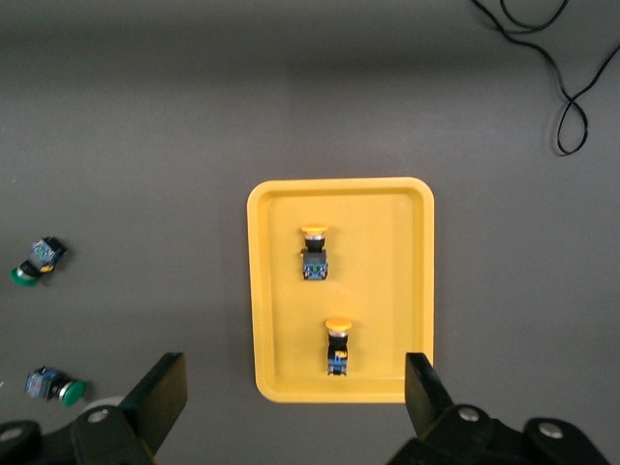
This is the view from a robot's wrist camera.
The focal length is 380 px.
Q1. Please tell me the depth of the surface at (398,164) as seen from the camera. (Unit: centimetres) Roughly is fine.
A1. 55

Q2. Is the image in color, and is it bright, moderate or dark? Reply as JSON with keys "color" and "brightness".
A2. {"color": true, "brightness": "moderate"}

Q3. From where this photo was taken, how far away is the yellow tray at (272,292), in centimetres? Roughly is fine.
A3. 58

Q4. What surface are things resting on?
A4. They are resting on a plain, flat grey surface.

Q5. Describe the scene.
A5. A yellow tray sits on a plain grey surface with two small dark objects with yellow-orange ends inside it. Two similar objects with green ends lie to the left of the tray. A black cable curls at the top right, and black gripper fingers reach in from the bottom.

